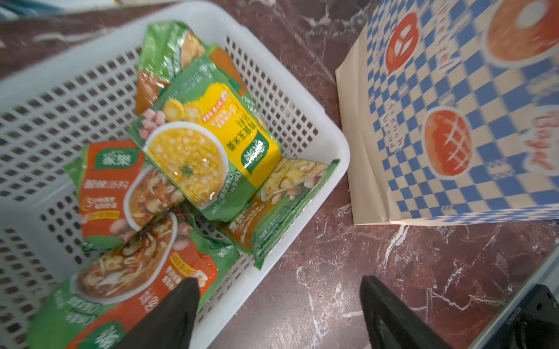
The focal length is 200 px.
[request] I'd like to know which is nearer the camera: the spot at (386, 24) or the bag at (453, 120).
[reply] the bag at (453, 120)
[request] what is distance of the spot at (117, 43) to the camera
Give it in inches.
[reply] 8 inches
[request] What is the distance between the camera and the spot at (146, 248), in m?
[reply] 0.21 meters
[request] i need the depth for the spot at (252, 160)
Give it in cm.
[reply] 25 centimeters
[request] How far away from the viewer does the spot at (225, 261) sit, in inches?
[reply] 7 inches
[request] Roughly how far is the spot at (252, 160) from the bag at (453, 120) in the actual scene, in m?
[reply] 0.20 meters
